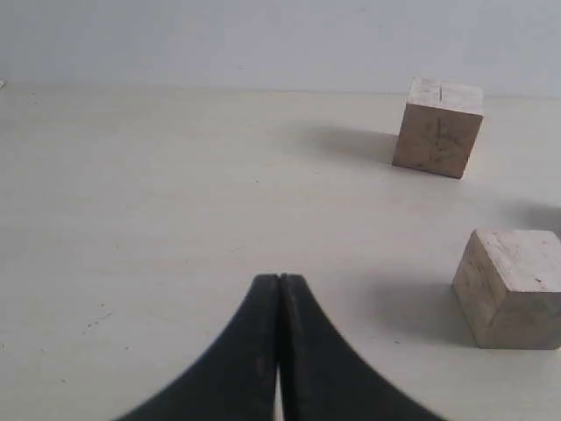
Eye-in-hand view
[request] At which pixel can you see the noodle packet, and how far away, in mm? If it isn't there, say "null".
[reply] null
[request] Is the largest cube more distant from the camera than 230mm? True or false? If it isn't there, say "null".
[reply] True
